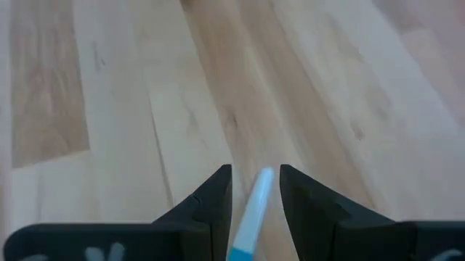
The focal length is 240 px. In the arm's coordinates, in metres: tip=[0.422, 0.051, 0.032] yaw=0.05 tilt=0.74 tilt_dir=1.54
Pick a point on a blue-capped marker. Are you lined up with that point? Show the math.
Blue-capped marker: pixel (253, 206)
Going straight down, the gripper lands at: (244, 186)
Error right in the image: about 0.004 m
Error up in the image: about -0.012 m
Image right, in the arm's axes = (cos(yaw), sin(yaw)) = (cos(0.05), sin(0.05)) = (0.999, 0.050)
Image up, in the arm's axes = (-sin(yaw), cos(yaw)) = (-0.050, 0.999)
Move = error right * image right + error up * image up = 0.004 * (0.999, 0.050) + (-0.012) * (-0.050, 0.999) = (0.005, -0.012) m
New position = tip + move = (0.422, 0.051) + (0.005, -0.012) = (0.427, 0.039) m
Length of the move = sqrt(0.005^2 + (-0.012)^2) = 0.013 m
Lined up (within 0.02 m)? 0.013 < 0.02, so yes
